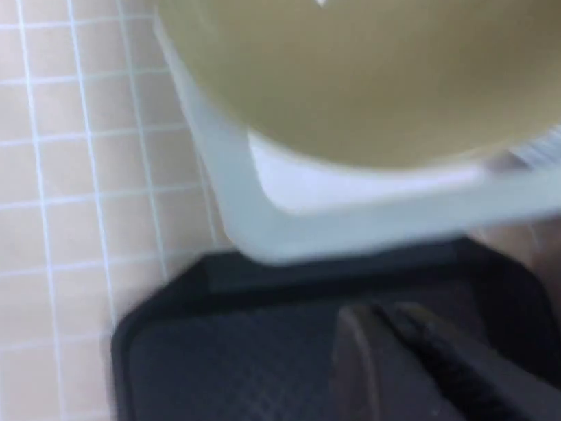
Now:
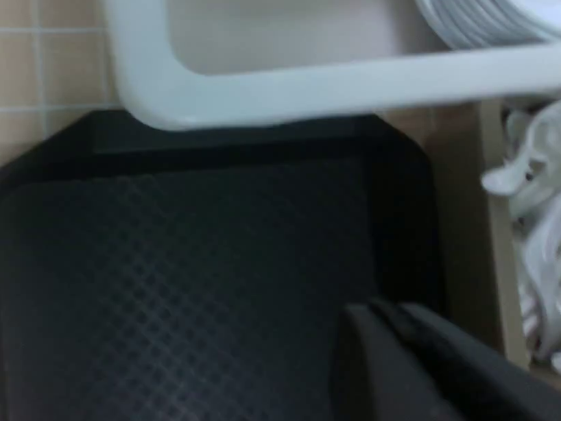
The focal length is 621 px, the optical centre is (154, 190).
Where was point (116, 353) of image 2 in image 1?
out of view
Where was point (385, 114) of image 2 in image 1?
[485, 237]
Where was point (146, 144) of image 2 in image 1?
[256, 279]
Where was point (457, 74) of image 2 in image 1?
[534, 193]
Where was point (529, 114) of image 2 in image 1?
out of view
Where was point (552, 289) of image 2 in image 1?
out of view
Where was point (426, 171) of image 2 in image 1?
[536, 286]
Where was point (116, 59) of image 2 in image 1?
[224, 208]
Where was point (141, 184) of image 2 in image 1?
[255, 317]
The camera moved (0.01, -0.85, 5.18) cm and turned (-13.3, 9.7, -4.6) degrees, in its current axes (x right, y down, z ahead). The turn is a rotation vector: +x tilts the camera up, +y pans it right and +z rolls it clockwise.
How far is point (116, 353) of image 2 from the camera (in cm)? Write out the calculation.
In image 1: out of view, so can't triangulate
Depth ≈ 37.6 cm
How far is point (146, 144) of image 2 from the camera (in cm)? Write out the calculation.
In image 1: (256, 279)
Lens distortion: small
Without the rotation = (256, 279) rotated by (13.3, -9.7, 4.6) degrees = (148, 137)
Parallax in y = 137 - 144 = -7 px, too small to triangulate
Depth ≈ 35.9 cm
